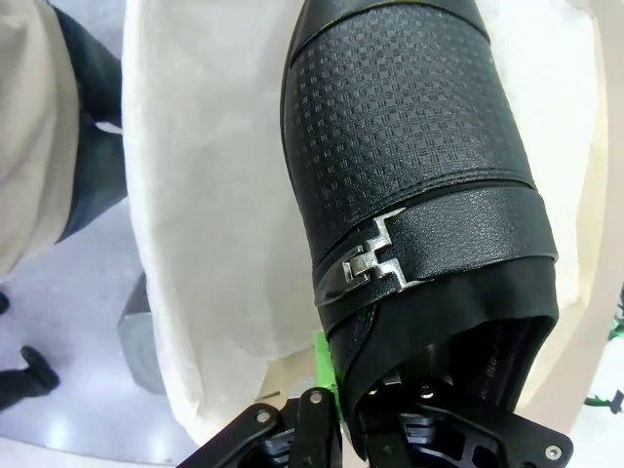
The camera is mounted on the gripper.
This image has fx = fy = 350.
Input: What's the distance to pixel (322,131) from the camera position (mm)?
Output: 116 millimetres
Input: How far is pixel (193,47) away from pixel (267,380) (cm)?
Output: 25.1 centimetres
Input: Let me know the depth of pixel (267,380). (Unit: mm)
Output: 258 millimetres
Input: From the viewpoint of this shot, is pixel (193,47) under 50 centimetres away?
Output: yes
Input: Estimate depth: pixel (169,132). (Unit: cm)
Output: 17.0 centimetres
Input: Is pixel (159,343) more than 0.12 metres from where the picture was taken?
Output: yes
